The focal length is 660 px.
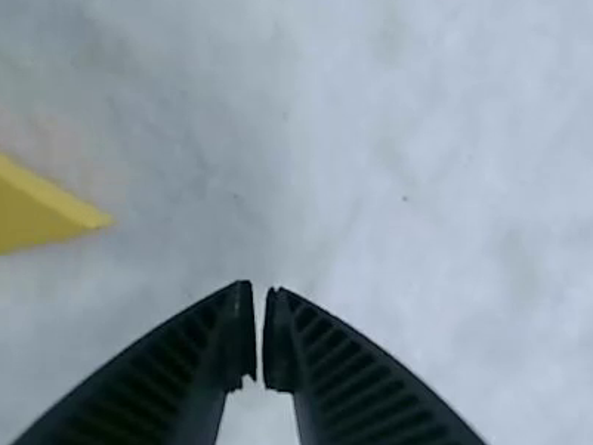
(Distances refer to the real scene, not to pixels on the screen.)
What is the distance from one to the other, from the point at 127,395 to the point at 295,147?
2.14 inches

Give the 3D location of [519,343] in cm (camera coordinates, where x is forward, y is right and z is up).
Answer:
(14.0, 4.6, -2.5)

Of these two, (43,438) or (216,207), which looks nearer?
(43,438)

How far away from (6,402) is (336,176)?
82mm

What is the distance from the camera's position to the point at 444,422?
0.09 m

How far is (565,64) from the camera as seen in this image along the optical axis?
124mm

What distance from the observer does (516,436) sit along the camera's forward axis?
0.15 m

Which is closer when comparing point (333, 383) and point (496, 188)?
point (333, 383)

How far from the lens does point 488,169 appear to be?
12.9 cm

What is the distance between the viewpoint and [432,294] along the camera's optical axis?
0.444 feet

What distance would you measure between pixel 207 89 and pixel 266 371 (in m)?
0.05

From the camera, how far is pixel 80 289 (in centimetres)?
13.1

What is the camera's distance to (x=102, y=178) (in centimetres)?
12.5

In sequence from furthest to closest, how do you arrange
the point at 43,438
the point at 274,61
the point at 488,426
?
1. the point at 488,426
2. the point at 274,61
3. the point at 43,438

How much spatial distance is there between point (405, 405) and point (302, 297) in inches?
1.39

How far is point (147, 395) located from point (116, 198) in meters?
0.04

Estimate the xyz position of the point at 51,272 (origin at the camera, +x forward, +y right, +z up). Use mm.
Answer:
(130, -48, -10)

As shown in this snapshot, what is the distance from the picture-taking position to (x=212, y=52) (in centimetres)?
12.0

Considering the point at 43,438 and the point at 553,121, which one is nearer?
the point at 43,438

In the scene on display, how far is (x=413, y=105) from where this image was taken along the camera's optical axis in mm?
124

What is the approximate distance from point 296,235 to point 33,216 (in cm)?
5.0

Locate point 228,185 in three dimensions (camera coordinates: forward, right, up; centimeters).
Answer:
(12.7, -1.3, 0.7)

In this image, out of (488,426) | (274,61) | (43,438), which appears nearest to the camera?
(43,438)
